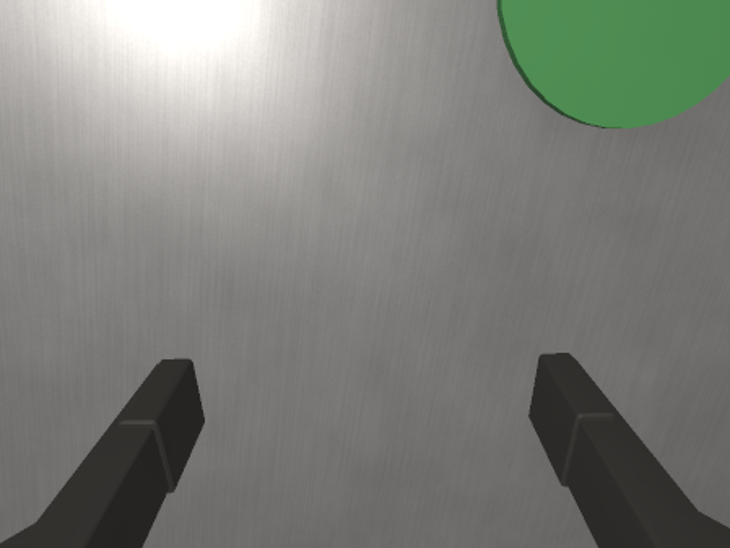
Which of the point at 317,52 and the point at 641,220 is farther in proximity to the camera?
the point at 641,220

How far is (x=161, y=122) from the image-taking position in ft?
0.485

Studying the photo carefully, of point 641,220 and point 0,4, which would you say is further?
point 641,220

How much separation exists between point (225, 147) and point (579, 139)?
0.408 ft

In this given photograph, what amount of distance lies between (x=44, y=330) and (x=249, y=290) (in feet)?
0.246

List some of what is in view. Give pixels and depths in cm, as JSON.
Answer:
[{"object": "coaster", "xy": [631, 30], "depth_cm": 14.8}]

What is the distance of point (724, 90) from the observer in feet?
0.526

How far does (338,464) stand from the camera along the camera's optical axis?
0.631 ft

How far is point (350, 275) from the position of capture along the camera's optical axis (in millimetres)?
168

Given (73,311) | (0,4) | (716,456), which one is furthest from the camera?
(716,456)

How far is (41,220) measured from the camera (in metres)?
0.153

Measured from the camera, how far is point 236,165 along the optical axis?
0.504 feet

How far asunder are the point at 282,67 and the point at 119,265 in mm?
89

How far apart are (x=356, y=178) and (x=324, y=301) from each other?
0.047 m

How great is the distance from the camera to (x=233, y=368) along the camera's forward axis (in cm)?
17.5

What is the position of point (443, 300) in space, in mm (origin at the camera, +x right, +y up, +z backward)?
(30, -10, -175)

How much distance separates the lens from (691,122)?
163mm

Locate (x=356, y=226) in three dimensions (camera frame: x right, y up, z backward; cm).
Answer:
(-0.3, 1.7, -16.3)
